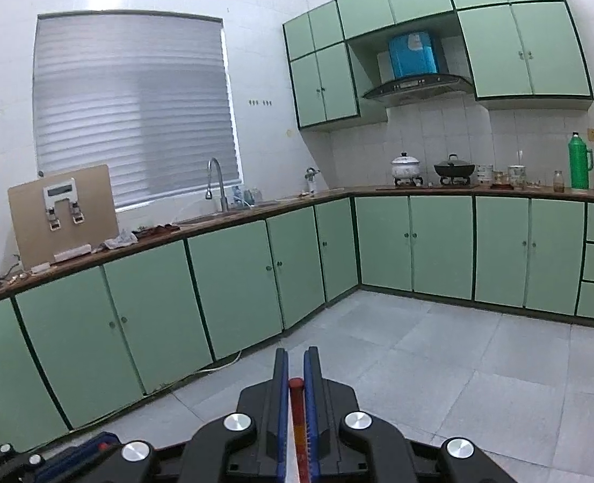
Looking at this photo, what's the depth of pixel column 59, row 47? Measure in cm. 134.4 cm
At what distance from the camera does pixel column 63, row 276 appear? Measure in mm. 1109 mm
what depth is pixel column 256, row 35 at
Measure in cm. 240.8 cm
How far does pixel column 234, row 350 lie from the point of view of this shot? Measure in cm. 173.3 cm
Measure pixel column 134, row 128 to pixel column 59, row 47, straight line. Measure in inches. 31.3 in
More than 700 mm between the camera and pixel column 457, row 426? yes
